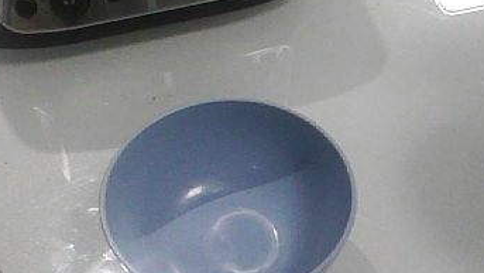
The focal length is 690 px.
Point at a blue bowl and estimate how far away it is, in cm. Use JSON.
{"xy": [227, 200], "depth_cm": 42.7}
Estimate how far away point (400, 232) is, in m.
0.41
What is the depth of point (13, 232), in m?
0.42
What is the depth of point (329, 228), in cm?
37.1
